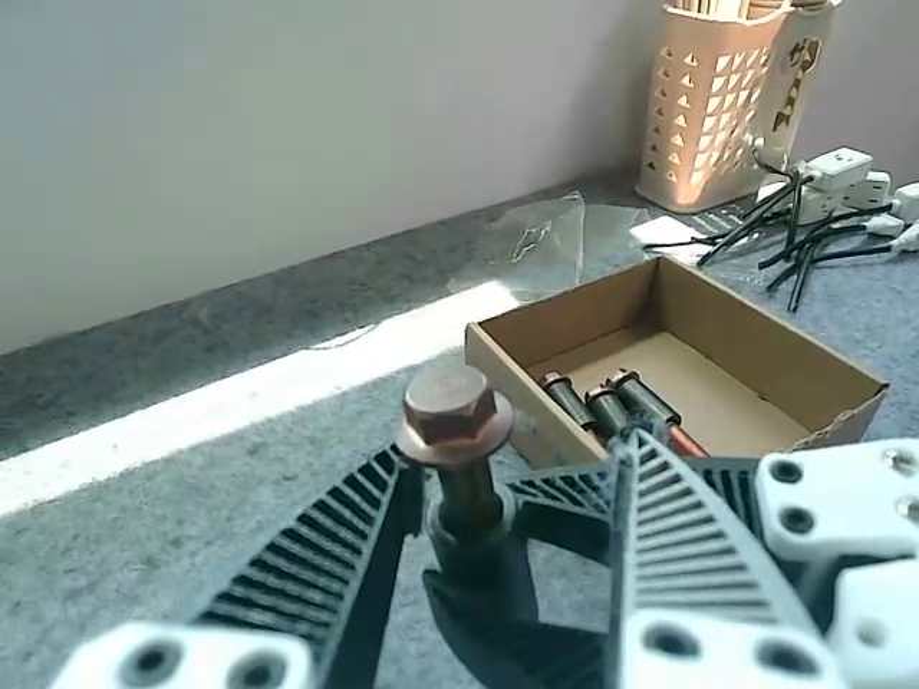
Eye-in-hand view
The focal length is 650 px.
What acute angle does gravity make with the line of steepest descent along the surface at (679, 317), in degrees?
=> 2
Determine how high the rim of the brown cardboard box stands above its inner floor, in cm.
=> 5
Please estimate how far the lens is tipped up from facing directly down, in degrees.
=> 52
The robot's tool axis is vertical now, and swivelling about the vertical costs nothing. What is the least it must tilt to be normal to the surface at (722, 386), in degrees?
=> 1
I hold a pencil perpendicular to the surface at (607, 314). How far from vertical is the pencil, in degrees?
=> 89
